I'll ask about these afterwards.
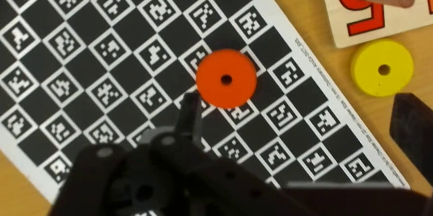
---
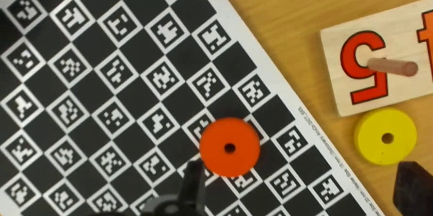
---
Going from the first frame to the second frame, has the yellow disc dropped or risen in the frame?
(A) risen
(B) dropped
B
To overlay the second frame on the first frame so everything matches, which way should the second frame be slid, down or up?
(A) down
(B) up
B
